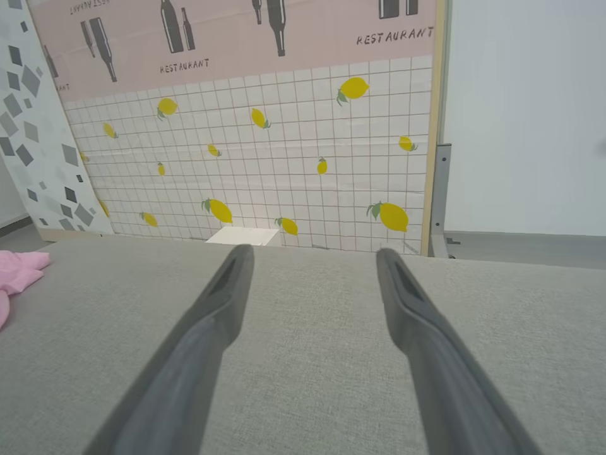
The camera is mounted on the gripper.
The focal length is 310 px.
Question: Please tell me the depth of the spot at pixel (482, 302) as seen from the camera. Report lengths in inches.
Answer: 12.6 in

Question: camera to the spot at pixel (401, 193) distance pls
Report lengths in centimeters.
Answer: 85.3 cm

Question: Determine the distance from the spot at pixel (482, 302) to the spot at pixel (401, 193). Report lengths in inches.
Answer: 22.3 in

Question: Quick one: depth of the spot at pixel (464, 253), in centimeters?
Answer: 102.2 cm

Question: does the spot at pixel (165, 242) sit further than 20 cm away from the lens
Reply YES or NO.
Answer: YES

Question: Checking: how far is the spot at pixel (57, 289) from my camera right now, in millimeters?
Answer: 426 mm

